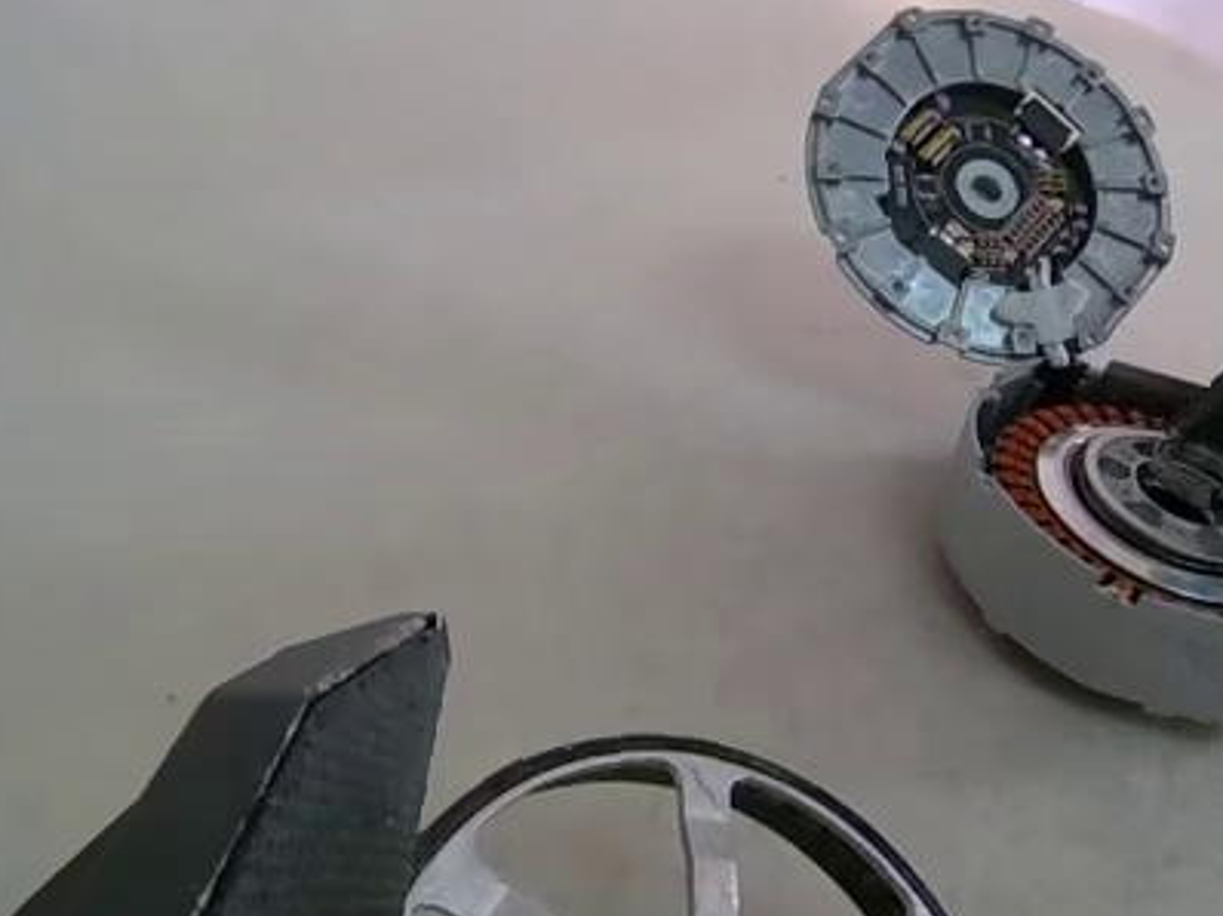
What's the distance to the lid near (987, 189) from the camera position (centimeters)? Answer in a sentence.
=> Relative to the camera, the lid near (987, 189) sits at a depth of 25.8 cm.
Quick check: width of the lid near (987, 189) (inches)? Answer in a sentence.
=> Side to side, the width of the lid near (987, 189) is about 3.1 in.
